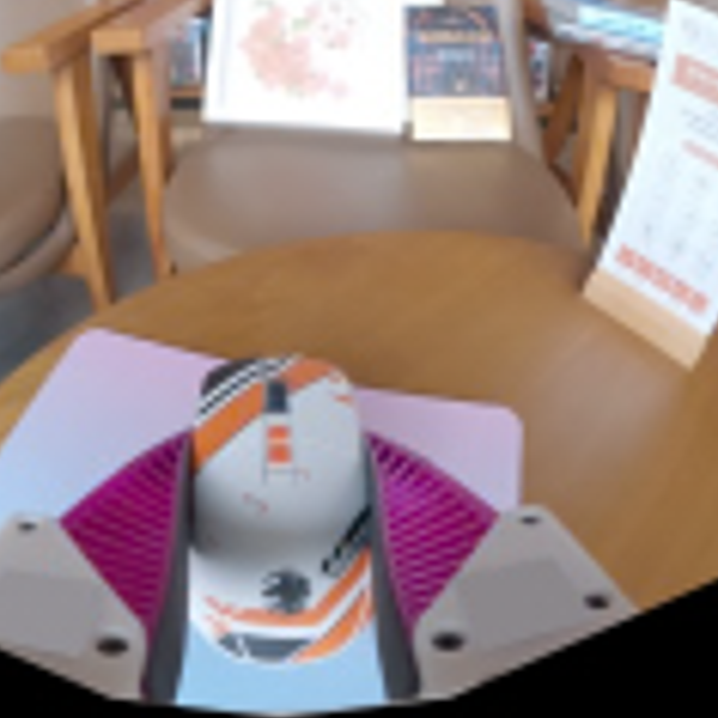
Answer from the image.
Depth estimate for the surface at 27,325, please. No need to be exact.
The surface at 27,325 sits about 38 in away.
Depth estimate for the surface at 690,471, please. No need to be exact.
The surface at 690,471 sits about 10 in away.
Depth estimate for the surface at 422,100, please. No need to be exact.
The surface at 422,100 sits about 27 in away.
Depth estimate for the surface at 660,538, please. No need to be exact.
The surface at 660,538 sits about 9 in away.
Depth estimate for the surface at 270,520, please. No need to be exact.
The surface at 270,520 sits about 5 in away.
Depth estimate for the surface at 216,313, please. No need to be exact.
The surface at 216,313 sits about 13 in away.
